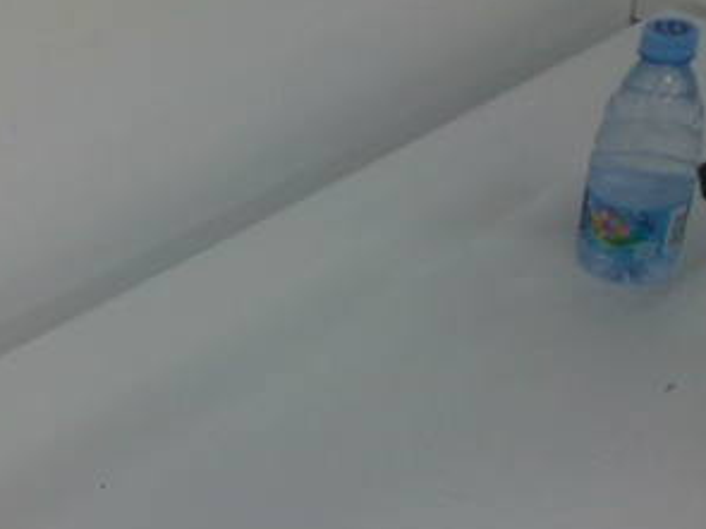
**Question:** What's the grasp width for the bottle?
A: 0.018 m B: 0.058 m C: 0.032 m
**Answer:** B

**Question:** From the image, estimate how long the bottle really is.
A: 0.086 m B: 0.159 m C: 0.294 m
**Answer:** B

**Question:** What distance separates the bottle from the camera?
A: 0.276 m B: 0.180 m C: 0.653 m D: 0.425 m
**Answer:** C

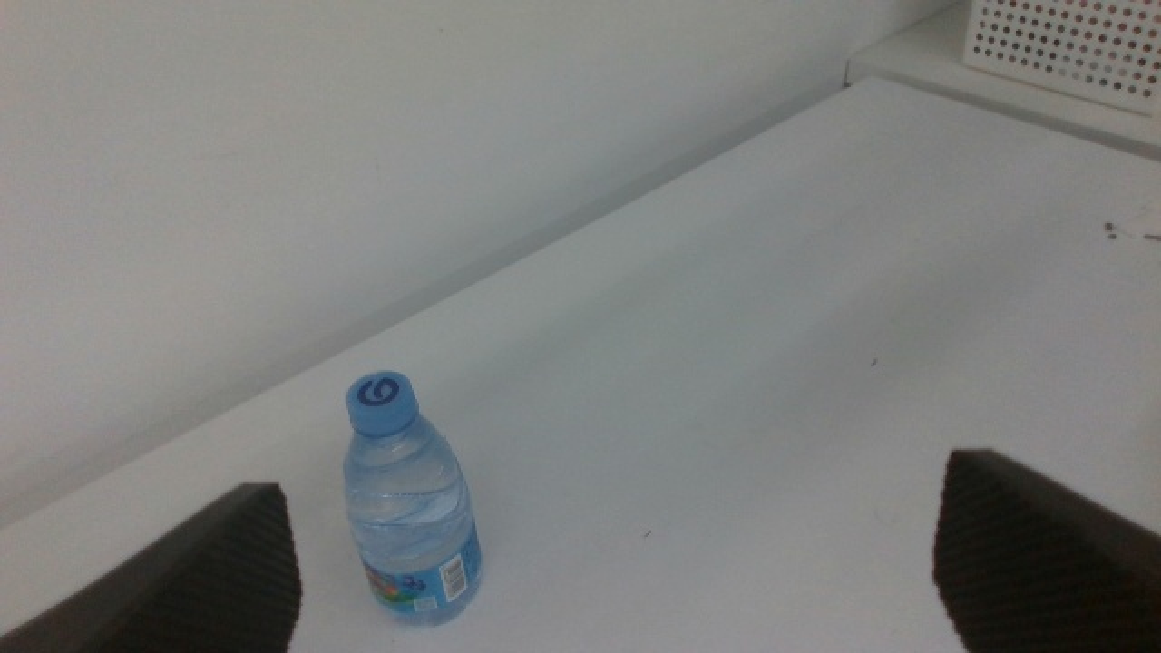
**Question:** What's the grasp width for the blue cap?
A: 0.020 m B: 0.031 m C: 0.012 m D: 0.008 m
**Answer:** B

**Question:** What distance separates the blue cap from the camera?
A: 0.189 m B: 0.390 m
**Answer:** B

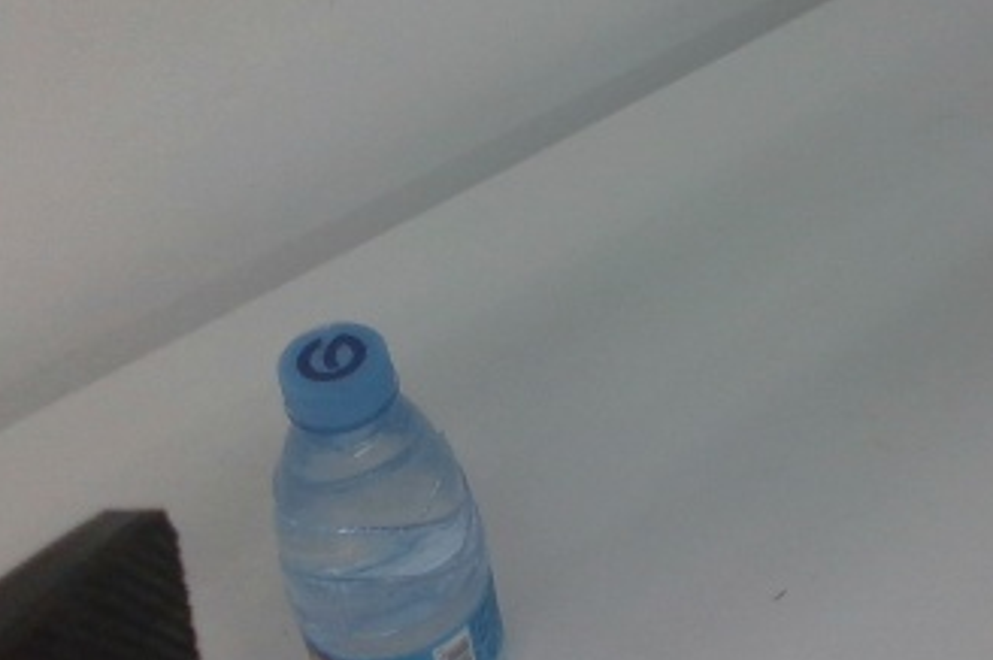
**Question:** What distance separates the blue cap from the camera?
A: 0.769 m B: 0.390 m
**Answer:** B

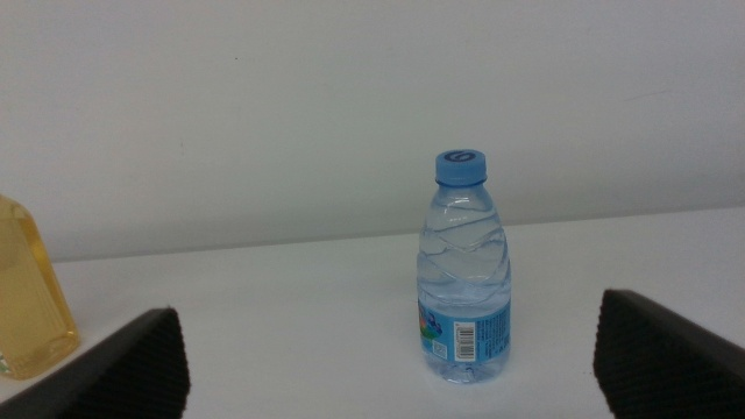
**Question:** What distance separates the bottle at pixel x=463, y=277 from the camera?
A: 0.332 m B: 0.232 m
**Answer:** A

